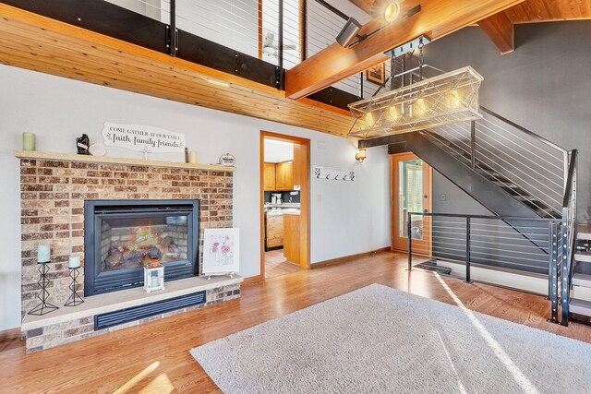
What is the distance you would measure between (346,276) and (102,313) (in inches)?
124

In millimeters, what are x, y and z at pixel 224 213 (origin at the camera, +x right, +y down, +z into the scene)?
(-945, 222, 3771)

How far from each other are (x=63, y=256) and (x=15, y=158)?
98 centimetres

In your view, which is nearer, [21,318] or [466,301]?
[21,318]

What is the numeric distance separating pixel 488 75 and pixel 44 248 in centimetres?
659

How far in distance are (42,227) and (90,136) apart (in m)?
0.97

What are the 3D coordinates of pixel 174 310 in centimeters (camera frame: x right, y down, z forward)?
(-128, 120, 298)

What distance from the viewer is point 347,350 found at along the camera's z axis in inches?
88.8

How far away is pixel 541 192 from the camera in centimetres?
432

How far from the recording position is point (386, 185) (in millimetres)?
6320

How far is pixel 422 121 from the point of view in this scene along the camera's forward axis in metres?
3.14

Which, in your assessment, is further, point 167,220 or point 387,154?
point 387,154

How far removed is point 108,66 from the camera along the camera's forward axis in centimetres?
254

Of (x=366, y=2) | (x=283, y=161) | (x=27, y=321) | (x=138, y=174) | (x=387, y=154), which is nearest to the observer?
(x=27, y=321)

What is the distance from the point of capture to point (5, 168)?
8.18 feet

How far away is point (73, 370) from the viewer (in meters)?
2.05

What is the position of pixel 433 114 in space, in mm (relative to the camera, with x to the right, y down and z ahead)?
(1417, -843, 2893)

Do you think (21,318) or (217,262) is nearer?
(21,318)

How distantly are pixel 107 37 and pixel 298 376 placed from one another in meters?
2.87

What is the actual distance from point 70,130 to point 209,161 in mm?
1421

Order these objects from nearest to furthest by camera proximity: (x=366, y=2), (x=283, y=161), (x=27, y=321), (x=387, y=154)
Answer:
(x=27, y=321) < (x=366, y=2) < (x=387, y=154) < (x=283, y=161)

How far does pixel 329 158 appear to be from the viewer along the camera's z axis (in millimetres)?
5184

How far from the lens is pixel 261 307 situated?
3.16m
